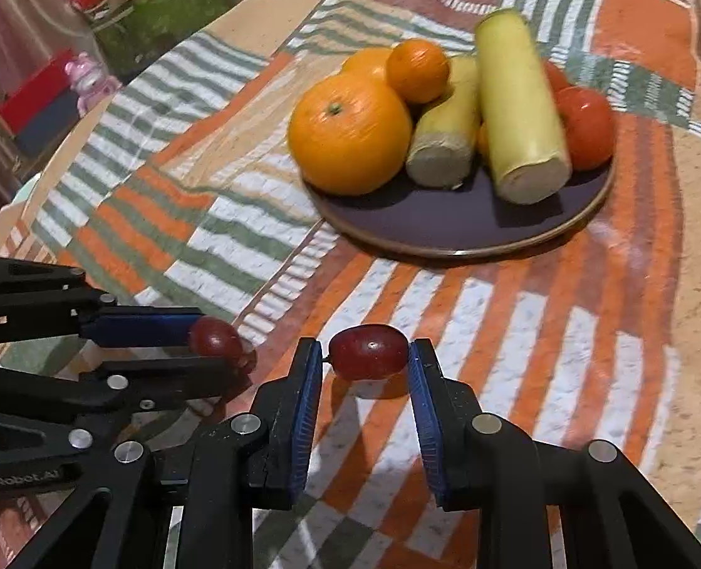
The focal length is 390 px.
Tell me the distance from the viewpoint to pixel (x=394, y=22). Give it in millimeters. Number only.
327
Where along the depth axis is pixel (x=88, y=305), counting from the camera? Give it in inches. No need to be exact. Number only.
5
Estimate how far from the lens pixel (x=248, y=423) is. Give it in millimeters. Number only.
78
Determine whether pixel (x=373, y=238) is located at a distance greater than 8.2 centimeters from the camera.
Yes.
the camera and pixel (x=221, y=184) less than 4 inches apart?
No.
